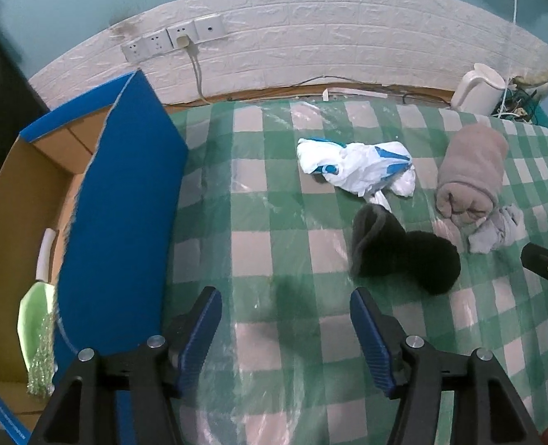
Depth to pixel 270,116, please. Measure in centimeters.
24.4 centimeters.
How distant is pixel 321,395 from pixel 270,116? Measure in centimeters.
25.3 centimeters.
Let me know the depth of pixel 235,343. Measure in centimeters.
16.4 centimeters.
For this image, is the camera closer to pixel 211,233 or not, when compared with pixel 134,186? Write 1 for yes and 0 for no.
0
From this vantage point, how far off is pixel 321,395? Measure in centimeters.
15.2 centimeters.
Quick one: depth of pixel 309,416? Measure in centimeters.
14.4 centimeters.
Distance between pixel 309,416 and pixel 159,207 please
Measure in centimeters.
20.1 centimeters.
